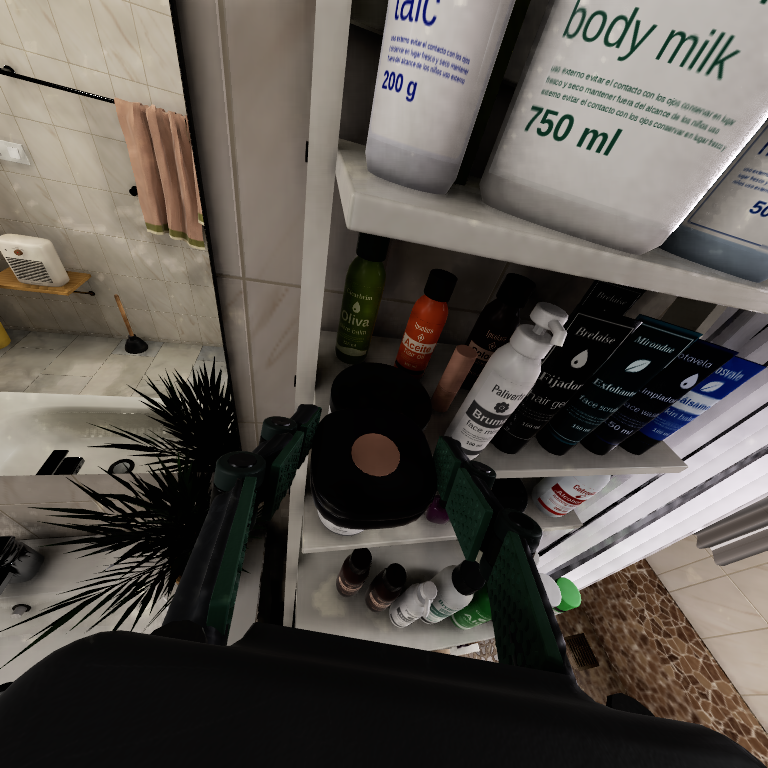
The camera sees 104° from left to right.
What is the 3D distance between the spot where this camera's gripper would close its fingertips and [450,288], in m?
0.172

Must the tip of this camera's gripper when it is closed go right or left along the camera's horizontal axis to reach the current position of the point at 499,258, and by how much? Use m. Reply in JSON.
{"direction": "right", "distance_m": 0.058}

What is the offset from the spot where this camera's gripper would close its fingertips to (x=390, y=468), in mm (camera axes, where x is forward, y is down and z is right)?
(1, 9, 7)

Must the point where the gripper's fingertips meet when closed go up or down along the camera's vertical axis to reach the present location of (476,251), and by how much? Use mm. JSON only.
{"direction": "up", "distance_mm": 99}

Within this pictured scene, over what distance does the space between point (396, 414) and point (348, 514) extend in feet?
0.242

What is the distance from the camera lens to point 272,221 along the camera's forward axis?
285mm

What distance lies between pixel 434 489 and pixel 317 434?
7.3 cm

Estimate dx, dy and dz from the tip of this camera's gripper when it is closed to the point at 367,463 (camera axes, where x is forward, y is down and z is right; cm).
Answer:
(0.0, 0.6, -0.5)

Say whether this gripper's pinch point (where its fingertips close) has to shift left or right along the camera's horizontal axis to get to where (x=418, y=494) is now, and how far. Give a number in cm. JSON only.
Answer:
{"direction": "right", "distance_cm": 2.2}

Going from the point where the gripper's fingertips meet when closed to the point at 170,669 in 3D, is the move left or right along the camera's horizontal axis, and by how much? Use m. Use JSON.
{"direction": "left", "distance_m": 0.019}

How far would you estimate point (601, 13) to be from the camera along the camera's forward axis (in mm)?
112

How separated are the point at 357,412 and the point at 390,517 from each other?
68mm

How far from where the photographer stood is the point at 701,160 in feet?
0.424

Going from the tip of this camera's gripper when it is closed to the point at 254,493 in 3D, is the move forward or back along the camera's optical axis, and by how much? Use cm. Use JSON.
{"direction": "back", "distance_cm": 7.5}

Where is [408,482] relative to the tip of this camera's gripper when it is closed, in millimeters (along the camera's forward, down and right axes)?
(-3, 16, 17)

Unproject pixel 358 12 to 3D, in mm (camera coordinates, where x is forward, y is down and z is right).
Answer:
(194, -243, -17)

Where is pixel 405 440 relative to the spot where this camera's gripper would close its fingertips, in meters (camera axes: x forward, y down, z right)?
(0.018, -0.003, 0.017)

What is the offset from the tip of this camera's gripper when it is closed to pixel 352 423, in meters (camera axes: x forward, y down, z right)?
(0.018, -0.014, -0.016)

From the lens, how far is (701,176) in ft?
0.439

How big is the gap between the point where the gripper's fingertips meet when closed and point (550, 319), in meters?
0.132
